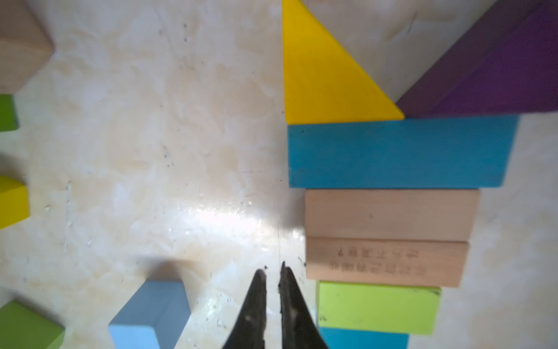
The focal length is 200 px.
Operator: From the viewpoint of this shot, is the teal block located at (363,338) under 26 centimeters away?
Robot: yep
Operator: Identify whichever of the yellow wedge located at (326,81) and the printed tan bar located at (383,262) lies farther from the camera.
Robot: the printed tan bar
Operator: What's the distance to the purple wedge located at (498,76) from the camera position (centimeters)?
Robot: 6.1 centimeters
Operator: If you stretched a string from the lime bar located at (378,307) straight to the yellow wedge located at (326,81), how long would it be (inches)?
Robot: 4.4 inches
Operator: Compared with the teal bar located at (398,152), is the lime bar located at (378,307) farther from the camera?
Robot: yep
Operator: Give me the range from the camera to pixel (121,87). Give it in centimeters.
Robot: 10.6 centimeters
